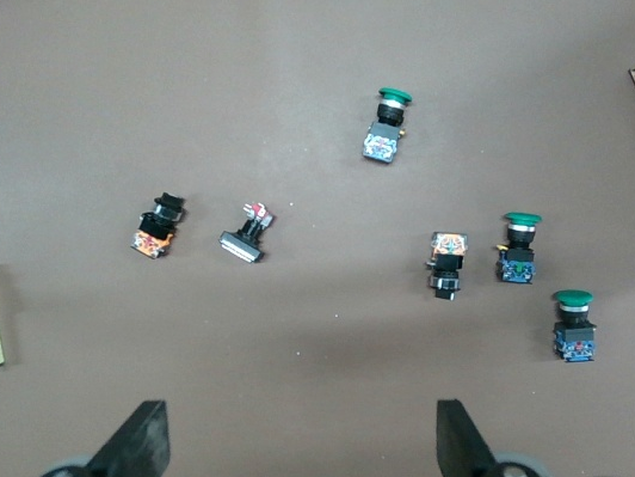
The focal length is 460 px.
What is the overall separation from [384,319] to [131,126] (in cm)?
38.6

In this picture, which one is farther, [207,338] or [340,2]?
[207,338]

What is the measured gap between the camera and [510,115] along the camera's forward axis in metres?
0.526

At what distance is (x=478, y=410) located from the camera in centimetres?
55.6

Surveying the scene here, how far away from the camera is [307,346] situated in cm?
56.9

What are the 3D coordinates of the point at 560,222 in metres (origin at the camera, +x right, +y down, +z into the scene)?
(0.284, -0.018, 0.530)

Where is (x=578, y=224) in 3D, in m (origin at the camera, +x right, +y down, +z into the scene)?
(0.304, -0.017, 0.529)

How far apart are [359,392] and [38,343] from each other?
0.419 m

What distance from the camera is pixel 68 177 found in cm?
57.9

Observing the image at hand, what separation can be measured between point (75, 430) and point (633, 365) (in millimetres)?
708

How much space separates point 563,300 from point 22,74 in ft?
2.297

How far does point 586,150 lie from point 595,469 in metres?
0.388

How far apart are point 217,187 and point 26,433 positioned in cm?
42.1

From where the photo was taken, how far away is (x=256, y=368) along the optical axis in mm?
577

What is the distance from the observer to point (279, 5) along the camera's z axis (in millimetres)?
540

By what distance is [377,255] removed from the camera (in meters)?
0.552

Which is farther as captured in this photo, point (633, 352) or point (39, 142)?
point (39, 142)

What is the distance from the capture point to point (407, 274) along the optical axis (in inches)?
21.69

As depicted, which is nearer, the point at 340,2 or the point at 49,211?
the point at 340,2

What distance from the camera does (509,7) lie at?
51.7 cm

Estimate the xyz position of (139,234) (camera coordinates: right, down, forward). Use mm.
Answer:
(-210, -4, 549)
